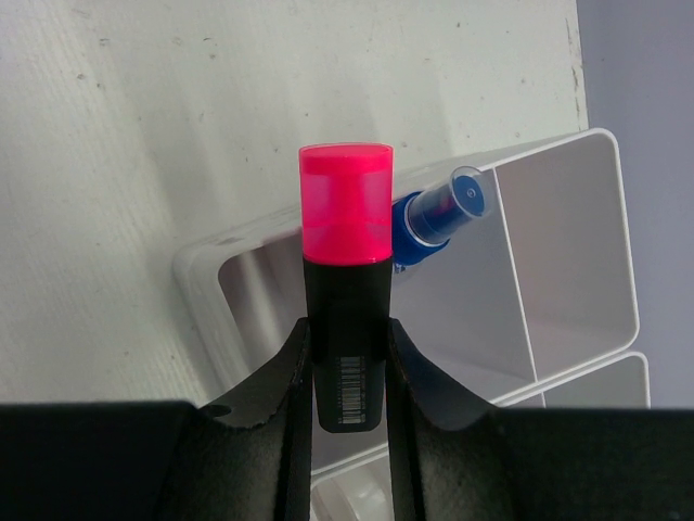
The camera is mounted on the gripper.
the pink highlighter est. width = 25 mm
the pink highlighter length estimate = 93 mm
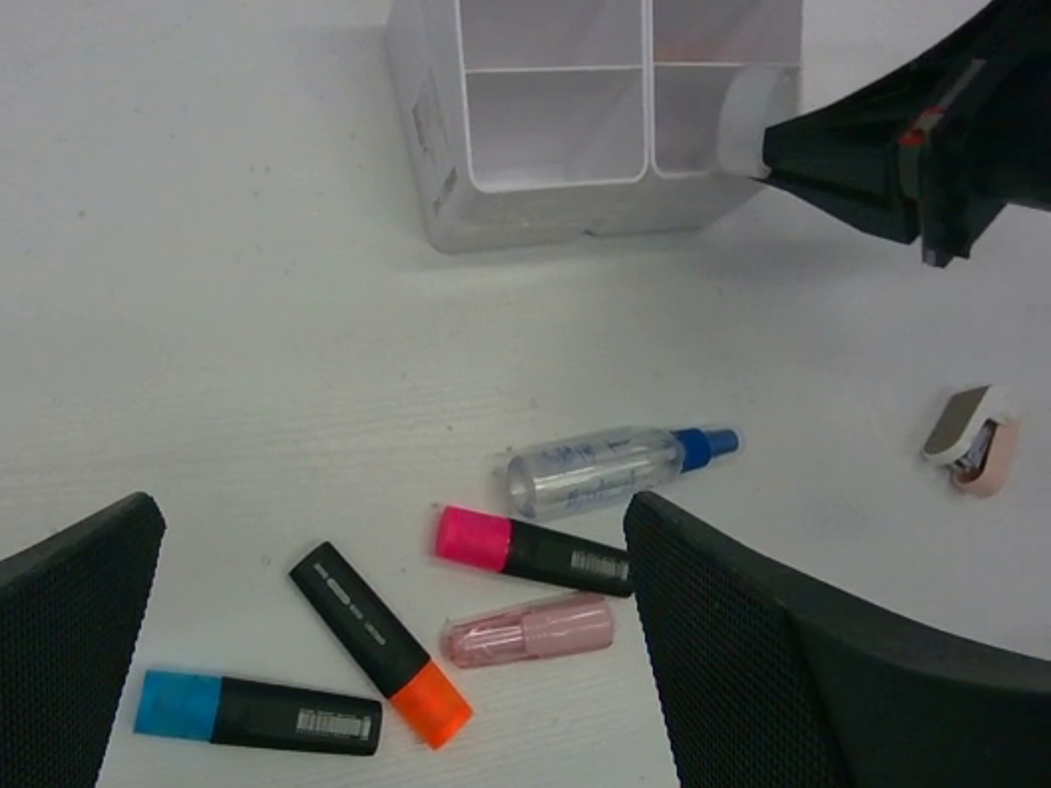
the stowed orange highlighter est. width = 26 mm
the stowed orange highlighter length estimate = 104 mm
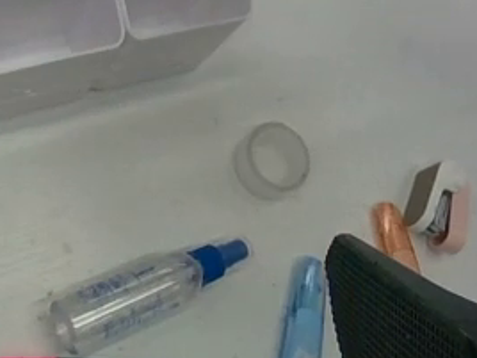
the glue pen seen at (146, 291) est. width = 38 mm
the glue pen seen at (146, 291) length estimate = 131 mm
